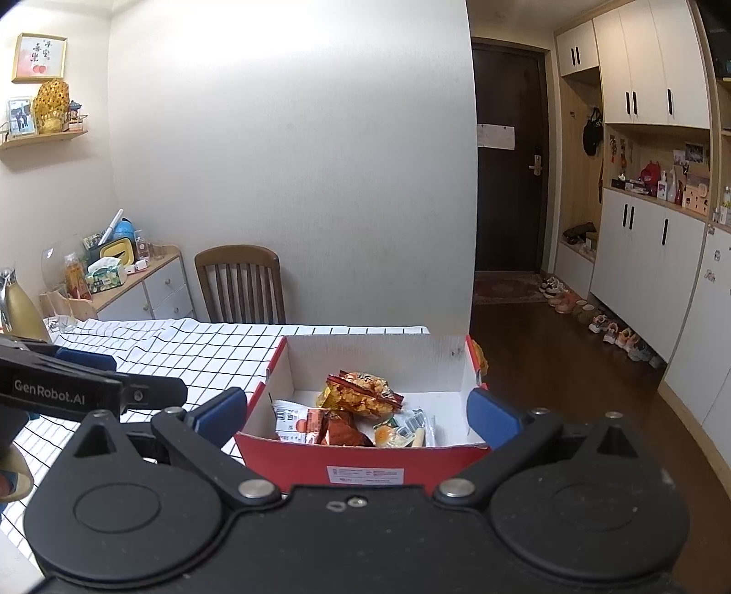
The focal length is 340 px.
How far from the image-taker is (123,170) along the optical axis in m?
1.230

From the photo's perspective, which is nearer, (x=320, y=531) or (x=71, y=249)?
(x=320, y=531)

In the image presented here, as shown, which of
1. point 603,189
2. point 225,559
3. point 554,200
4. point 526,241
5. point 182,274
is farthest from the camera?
point 526,241

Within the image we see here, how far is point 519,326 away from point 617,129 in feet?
5.321

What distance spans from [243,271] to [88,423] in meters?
1.411

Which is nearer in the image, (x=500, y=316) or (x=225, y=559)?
(x=225, y=559)

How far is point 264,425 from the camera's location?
1.328ft

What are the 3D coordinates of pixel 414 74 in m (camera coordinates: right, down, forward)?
(0.206, -0.883, 1.037)

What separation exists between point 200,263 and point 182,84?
0.819 metres

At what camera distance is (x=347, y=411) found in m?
0.447

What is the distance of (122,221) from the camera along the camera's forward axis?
1.251 m

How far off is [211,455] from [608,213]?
254.2cm

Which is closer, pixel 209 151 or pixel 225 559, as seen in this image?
pixel 225 559

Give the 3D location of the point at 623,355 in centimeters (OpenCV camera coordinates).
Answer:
(171.9, 28.8, 170.8)

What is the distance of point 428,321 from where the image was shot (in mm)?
1481

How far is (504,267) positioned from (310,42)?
8.390 feet

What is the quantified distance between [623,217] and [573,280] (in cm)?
85.4

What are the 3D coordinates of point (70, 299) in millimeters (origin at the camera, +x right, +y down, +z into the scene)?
(-934, -37, 808)

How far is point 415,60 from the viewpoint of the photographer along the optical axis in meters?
1.010

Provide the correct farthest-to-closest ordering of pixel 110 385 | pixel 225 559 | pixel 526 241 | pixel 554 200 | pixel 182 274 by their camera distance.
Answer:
pixel 526 241
pixel 554 200
pixel 182 274
pixel 110 385
pixel 225 559

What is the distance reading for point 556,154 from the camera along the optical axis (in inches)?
91.81

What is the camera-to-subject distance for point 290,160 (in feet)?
3.987

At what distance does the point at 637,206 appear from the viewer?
147.3 centimetres
